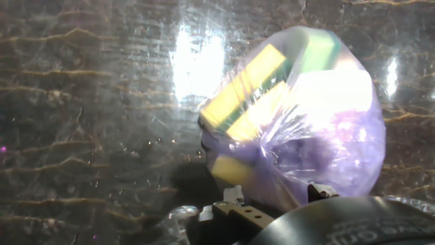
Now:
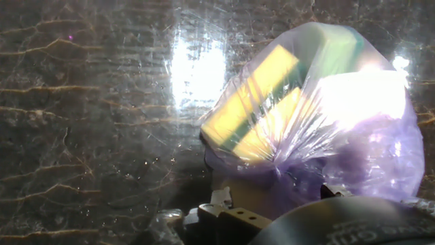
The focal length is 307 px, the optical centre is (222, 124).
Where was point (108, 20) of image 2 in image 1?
[121, 14]
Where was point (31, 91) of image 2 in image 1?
[51, 74]
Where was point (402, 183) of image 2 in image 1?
[364, 164]
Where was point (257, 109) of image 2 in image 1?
[248, 98]
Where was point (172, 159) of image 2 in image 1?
[173, 141]
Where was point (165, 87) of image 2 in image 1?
[169, 76]
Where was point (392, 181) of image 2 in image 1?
[356, 161]
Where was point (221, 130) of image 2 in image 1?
[217, 114]
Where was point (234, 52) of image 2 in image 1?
[231, 48]
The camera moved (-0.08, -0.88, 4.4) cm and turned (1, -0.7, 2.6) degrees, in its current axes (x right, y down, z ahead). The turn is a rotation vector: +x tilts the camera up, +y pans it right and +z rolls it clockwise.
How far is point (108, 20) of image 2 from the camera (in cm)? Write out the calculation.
Match in image 1: (121, 14)
Lens distortion: small
Without the rotation = (121, 14) rotated by (-1, 0.7, -2.6) degrees = (121, 25)
Shift in x = 121 − 108 = 13 px
Pixels from centre = 121 − 222 = -101 px
Depth = (focal length × move right − pixels from centre × move ahead) / shift = (307 × (-0.08) − (-101) × 4.4) / 13 = (-24.56 − (-444.4)) / 13 = 419.84 / 13 = 32.3 cm
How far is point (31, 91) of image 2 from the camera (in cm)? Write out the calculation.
Match in image 1: (51, 74)
Lens distortion: small
Without the rotation = (51, 74) rotated by (-1, 0.7, -2.6) degrees = (54, 87)
Shift in x = 54 − 31 = 23 px
Pixels from centre = 54 − 222 = -168 px
Depth = (focal length × move right − pixels from centre × move ahead) / shift = (307 × (-0.08) − (-168) × 4.4) / 23 = (-24.56 − (-739.2)) / 23 = 714.64 / 23 = 31.1 cm
